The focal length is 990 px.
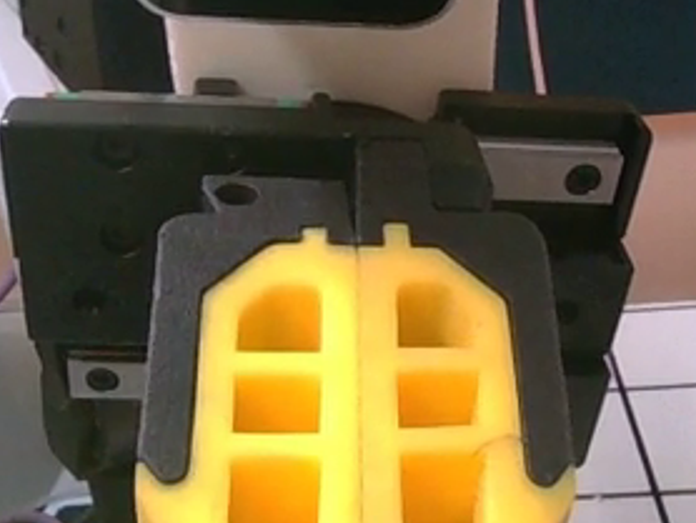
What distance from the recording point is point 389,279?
12.6cm

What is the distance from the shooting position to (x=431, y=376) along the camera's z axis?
11.9cm

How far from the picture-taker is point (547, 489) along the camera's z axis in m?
0.11

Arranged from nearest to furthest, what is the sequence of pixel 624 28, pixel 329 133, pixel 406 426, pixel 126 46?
pixel 406 426, pixel 329 133, pixel 126 46, pixel 624 28

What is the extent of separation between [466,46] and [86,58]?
0.13m

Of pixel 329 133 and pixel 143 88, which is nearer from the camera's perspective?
pixel 329 133

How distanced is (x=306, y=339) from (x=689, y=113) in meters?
0.64

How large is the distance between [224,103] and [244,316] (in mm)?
42

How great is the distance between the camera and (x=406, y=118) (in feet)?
0.54

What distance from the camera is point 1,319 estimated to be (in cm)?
77.1

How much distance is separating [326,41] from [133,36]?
0.11 meters

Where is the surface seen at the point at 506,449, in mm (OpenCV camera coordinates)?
(18, 22, 114)

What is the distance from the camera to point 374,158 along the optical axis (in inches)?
5.53

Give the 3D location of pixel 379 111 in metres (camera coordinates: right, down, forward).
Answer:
(0.005, -0.024, 0.163)

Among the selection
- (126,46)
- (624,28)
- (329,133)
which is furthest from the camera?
(624,28)

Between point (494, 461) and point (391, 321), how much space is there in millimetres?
21

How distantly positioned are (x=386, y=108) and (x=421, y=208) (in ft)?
0.12

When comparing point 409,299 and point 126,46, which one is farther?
point 126,46

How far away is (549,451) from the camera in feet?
0.37

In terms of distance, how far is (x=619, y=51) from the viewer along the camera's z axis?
691 millimetres

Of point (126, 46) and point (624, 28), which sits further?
point (624, 28)

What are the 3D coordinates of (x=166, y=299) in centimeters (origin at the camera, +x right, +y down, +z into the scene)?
(-2.2, 0.5, 12.2)

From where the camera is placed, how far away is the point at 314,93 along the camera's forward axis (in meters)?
0.16
